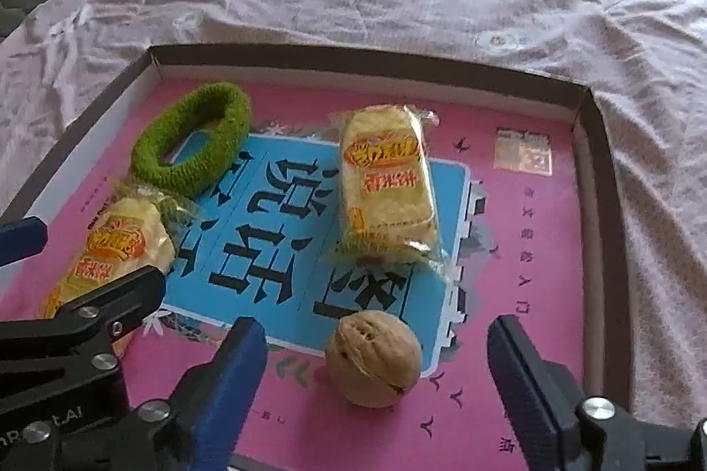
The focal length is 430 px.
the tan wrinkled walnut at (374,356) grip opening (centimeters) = 3.2
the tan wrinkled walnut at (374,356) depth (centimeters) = 13.4
